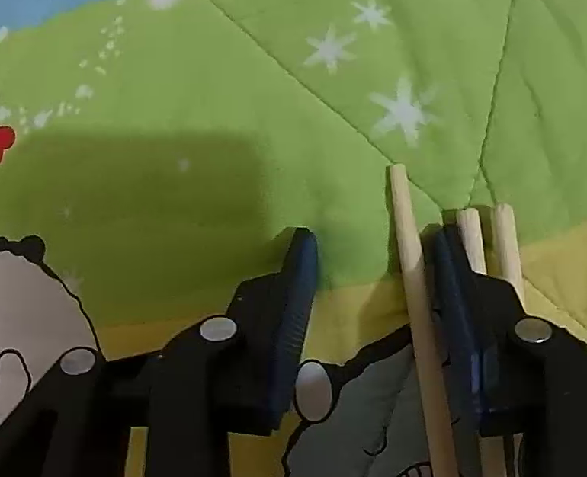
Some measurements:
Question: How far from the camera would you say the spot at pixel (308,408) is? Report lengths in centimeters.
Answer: 11 centimeters

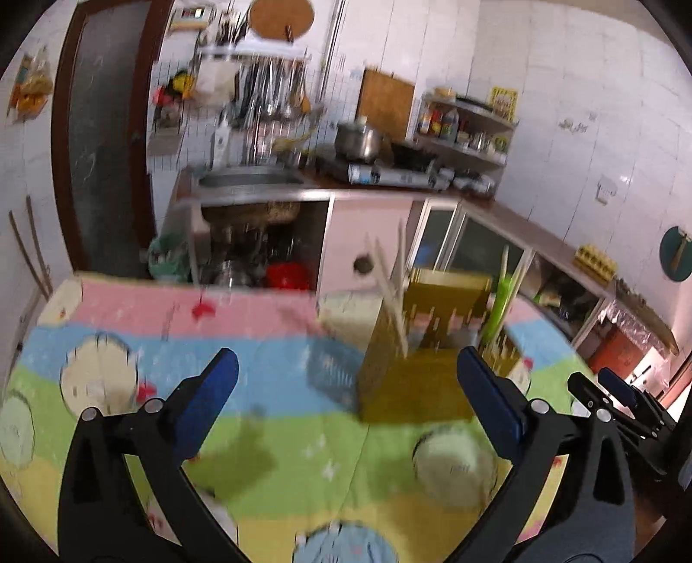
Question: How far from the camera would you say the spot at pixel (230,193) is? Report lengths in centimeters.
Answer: 86 centimeters

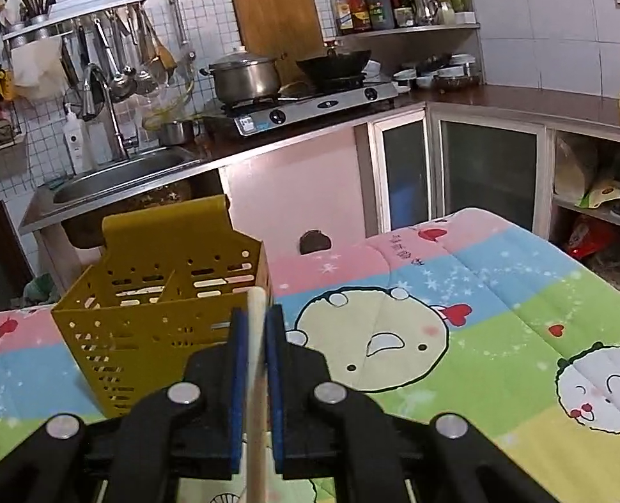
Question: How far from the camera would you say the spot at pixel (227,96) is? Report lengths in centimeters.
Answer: 130 centimeters

